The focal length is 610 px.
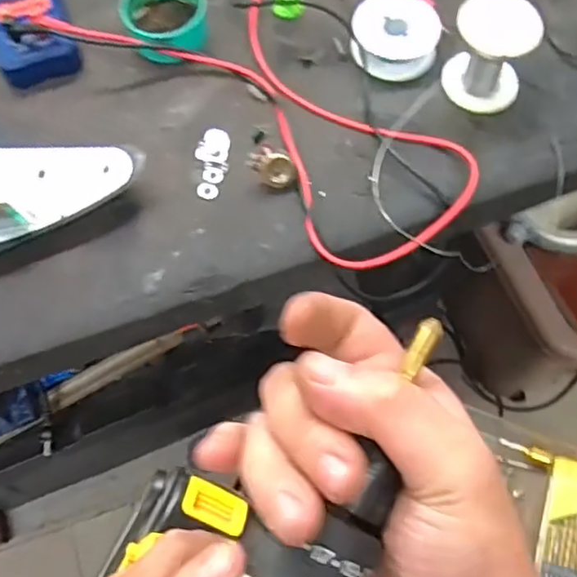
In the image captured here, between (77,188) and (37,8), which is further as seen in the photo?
(37,8)

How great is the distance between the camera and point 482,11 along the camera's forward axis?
42.1 cm

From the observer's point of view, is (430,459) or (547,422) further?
(547,422)

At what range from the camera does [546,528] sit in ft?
1.453

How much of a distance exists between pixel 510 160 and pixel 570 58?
0.102 m

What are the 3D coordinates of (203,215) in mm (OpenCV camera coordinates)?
(-58, -50, 429)

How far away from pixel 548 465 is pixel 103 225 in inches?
15.38

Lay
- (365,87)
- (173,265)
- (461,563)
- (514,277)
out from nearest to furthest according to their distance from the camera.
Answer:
(461,563)
(173,265)
(365,87)
(514,277)

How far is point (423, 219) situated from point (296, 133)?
0.367 feet

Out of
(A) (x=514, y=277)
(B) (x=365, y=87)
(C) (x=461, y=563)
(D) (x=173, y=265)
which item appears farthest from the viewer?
(A) (x=514, y=277)

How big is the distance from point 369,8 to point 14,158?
0.278m

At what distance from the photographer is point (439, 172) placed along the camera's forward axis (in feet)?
1.440

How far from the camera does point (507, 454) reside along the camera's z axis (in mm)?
491

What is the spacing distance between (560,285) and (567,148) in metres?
0.386

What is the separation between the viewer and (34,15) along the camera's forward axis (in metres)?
0.454

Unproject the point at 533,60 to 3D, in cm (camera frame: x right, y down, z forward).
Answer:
(18.4, -16.9, 47.0)

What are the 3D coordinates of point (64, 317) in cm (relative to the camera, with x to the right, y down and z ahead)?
(-14.6, 2.0, 40.2)

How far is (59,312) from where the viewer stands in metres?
0.403

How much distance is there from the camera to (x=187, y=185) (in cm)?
43.6

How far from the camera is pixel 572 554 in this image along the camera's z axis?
428 millimetres

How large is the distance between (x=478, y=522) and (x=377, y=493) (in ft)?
0.116

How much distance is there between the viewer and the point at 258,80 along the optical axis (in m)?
0.474

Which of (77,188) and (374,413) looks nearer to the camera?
(374,413)
